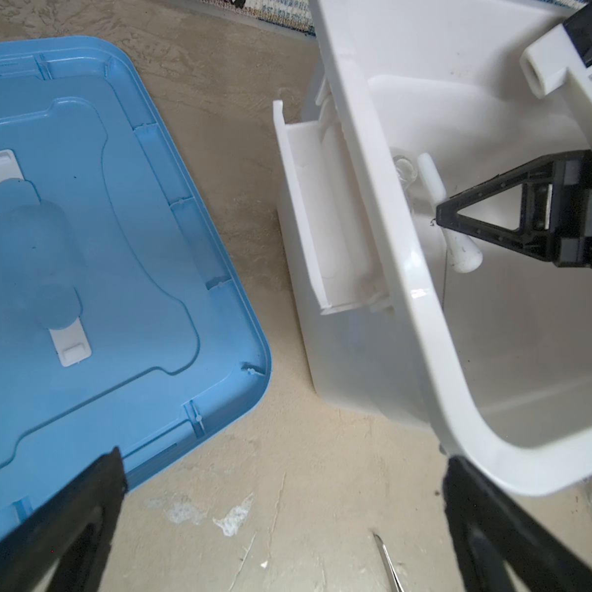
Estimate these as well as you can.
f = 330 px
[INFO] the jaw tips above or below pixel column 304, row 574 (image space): Above
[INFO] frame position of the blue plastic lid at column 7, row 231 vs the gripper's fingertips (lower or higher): Higher
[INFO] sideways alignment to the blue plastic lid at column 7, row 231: 195mm left
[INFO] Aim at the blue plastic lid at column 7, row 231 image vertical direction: Up
